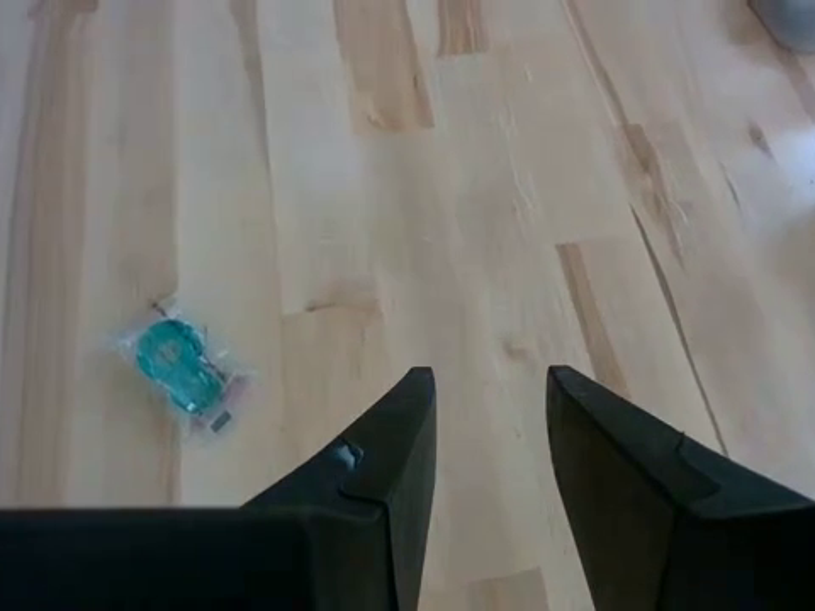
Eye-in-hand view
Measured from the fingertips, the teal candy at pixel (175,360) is 171 millimetres away.
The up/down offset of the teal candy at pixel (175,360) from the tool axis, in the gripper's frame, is 46 millimetres down.
